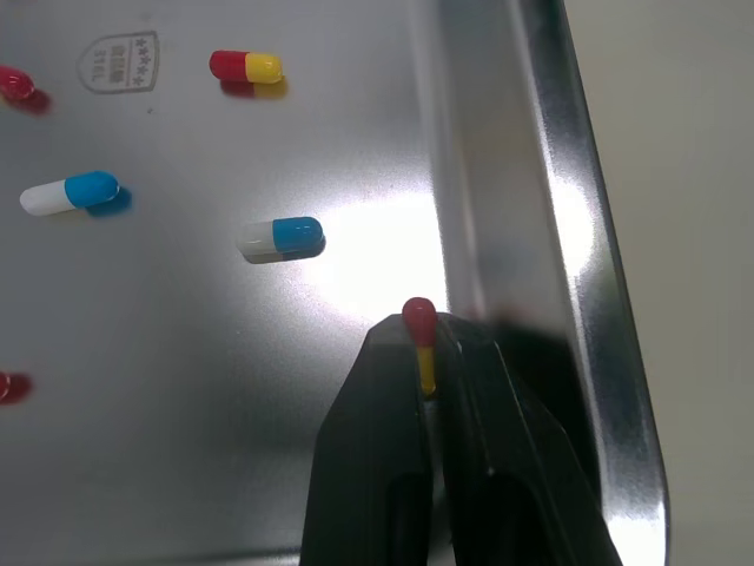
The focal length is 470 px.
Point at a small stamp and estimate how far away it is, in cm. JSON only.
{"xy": [119, 61], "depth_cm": 13.0}
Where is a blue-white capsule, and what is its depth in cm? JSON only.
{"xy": [280, 239], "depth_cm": 10.7}
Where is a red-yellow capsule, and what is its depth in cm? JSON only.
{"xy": [417, 321], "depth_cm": 9.9}
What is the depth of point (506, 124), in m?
0.100
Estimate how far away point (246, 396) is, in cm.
10.5
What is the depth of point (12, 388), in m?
0.107
